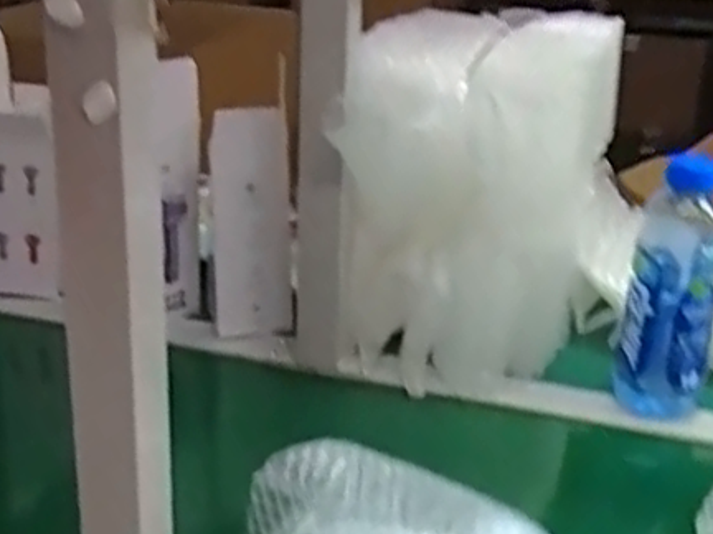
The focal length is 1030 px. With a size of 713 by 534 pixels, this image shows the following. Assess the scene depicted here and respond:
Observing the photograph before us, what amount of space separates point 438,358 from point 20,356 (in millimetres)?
442

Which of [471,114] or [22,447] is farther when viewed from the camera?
[22,447]

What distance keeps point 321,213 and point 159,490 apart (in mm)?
352

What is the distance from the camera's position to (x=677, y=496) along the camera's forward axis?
0.877m

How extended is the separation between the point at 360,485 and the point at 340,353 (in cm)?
25.8

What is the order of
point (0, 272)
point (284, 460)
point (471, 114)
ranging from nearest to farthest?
point (284, 460) → point (471, 114) → point (0, 272)

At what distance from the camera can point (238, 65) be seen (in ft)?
4.148

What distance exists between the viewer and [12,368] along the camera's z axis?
1.027 meters

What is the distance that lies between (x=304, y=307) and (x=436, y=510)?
311 millimetres

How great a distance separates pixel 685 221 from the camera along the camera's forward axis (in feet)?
2.624

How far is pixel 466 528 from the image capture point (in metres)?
0.606

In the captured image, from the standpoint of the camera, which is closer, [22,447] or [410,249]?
[410,249]

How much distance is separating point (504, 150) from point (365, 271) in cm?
15.7

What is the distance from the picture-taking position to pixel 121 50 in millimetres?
455

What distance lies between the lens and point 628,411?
0.863 metres

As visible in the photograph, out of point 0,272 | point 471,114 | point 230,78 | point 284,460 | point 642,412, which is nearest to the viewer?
point 284,460

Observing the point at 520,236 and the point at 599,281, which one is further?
the point at 599,281

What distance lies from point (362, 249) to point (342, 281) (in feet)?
0.118

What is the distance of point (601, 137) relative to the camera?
101.0cm

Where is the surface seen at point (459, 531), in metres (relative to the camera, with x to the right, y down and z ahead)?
(0.060, 0.155, 0.605)

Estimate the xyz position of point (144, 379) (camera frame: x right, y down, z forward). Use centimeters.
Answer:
(-11.0, 5.9, 53.5)

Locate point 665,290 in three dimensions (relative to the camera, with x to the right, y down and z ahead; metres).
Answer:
(0.240, 0.019, 0.805)

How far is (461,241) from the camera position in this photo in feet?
2.638
